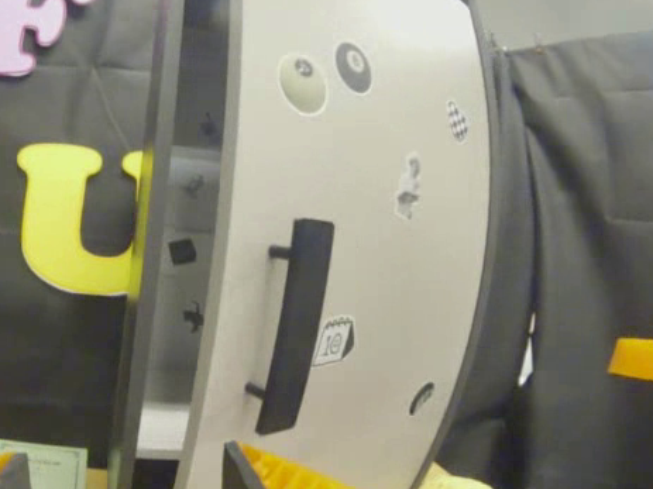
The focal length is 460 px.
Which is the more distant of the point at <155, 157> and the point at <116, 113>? The point at <116, 113>.
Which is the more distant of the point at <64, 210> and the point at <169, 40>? The point at <64, 210>.
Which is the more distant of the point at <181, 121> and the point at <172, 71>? The point at <181, 121>.
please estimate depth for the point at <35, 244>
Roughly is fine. 731 mm.
